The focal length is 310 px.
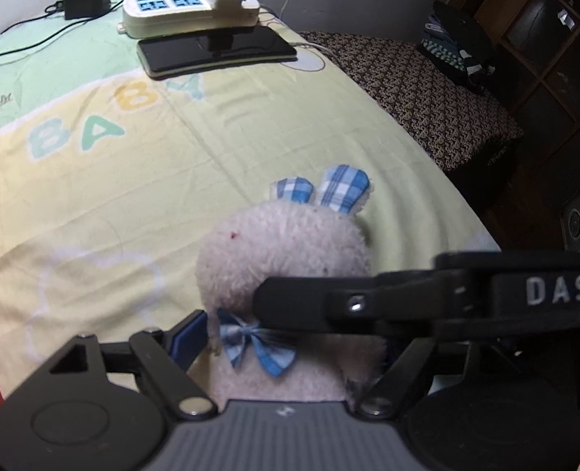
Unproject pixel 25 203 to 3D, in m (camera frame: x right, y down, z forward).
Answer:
(-0.178, -0.023, 0.151)

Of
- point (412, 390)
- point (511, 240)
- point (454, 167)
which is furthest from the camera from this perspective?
point (511, 240)

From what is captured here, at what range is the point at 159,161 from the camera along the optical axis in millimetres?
196

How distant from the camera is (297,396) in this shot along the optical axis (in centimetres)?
10.8

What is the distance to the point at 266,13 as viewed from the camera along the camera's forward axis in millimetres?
364

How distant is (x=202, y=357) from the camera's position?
0.141 metres

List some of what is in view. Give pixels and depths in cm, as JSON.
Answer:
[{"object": "white power strip", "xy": [191, 8], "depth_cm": 26.6}]

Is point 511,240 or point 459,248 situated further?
point 511,240

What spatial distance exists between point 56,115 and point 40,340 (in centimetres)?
18.3

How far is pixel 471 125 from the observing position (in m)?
0.652

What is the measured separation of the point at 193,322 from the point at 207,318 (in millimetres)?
10

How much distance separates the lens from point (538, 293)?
0.169 ft

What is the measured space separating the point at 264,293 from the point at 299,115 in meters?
0.196

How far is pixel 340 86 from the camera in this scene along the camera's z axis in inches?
11.96

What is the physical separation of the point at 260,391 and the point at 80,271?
0.122m

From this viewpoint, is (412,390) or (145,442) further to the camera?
(412,390)

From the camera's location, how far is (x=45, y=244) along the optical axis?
0.478 feet

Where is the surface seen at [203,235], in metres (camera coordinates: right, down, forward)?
(-0.052, 0.000, 0.180)
